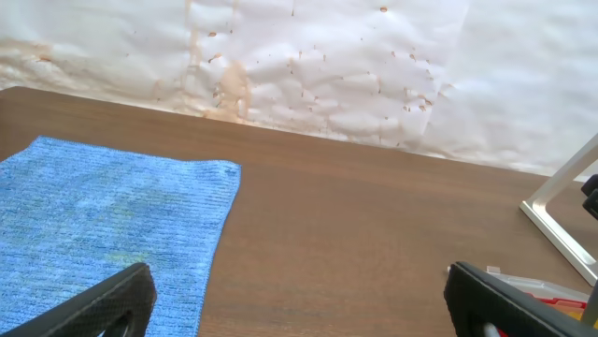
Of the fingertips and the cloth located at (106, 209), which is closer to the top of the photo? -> The cloth located at (106, 209)
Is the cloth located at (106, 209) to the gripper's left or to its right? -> Left
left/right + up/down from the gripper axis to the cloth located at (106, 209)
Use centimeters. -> Left 22.1 cm, down 11.6 cm
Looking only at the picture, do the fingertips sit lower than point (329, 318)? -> No
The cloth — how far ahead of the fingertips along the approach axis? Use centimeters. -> 19.7 cm
